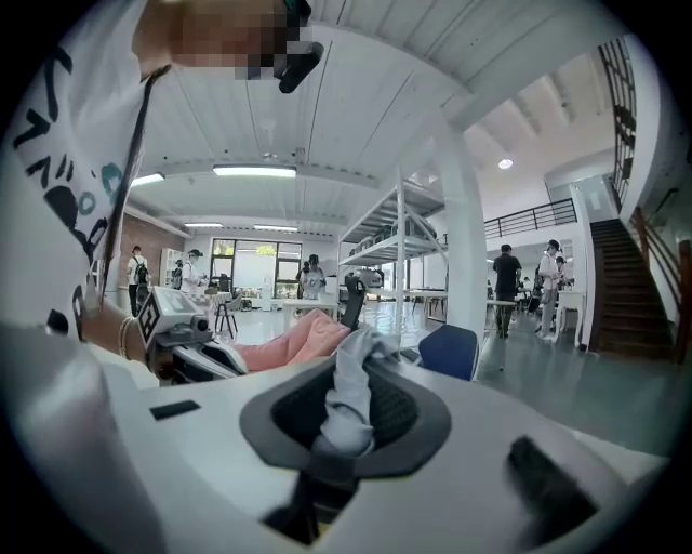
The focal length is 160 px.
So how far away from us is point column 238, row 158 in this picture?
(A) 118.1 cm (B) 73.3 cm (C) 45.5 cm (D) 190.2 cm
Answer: (D) 190.2 cm
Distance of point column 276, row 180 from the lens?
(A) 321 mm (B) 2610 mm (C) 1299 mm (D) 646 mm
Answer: (B) 2610 mm
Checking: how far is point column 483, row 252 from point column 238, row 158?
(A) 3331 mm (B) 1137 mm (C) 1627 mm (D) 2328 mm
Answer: (A) 3331 mm
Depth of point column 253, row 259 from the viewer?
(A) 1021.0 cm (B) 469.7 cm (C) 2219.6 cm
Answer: (B) 469.7 cm
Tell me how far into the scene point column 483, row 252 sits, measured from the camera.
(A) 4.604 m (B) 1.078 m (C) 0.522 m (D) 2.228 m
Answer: (B) 1.078 m
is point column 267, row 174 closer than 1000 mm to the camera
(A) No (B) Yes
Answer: (A) No
